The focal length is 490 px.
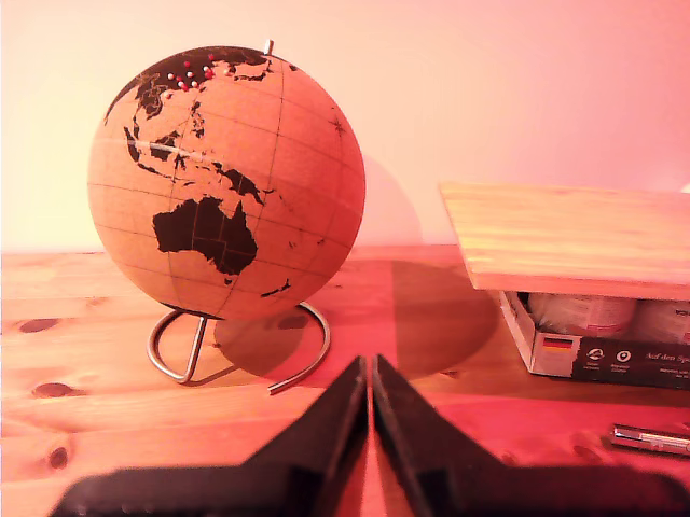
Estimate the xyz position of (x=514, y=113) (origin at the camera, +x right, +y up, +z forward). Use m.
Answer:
(0.230, 0.227, 0.716)

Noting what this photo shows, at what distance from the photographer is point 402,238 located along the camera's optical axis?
2.575ft

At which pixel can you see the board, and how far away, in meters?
[565,236], 0.485 meters

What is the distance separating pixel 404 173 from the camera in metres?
0.74

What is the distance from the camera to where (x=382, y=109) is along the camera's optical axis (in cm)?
68.8

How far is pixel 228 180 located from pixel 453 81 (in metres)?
0.45

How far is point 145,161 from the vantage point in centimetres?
34.4

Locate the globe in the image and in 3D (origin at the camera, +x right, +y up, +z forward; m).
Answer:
(226, 183), at (-0.093, 0.061, 0.347)

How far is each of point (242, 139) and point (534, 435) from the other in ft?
1.15

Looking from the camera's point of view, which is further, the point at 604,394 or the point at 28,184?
the point at 28,184

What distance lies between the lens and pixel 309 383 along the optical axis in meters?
0.48

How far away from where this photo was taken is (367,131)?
699mm

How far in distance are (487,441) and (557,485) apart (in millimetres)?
404

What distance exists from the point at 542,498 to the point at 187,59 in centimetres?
38.5

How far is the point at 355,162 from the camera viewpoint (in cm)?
41.0

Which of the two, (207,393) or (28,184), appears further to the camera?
(28,184)

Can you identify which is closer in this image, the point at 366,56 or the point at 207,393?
the point at 207,393

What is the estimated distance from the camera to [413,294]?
25.69 inches

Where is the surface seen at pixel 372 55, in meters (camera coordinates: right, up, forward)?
(0.020, 0.286, 0.655)
